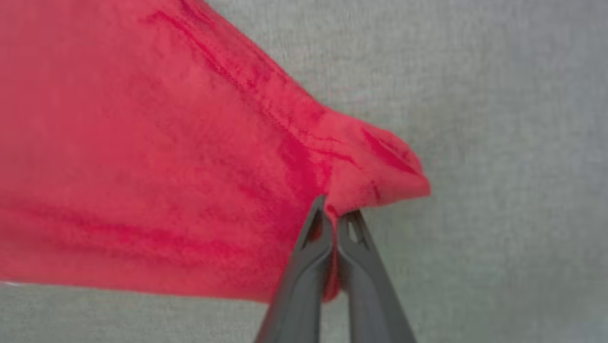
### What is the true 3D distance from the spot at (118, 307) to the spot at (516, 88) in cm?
23.2 centimeters

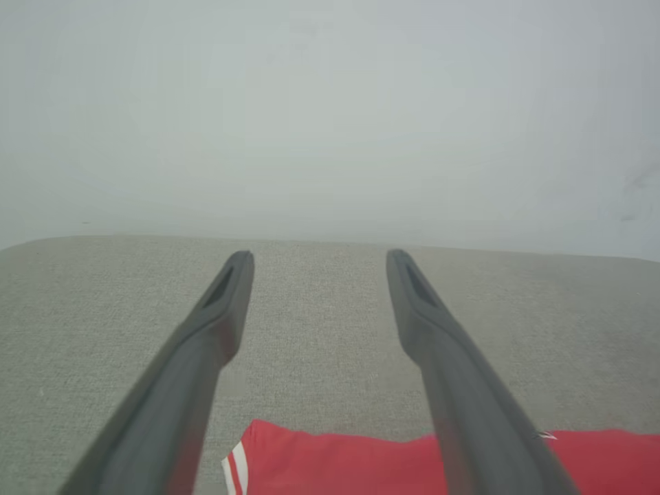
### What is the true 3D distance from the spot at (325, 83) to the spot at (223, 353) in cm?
54.8 centimeters

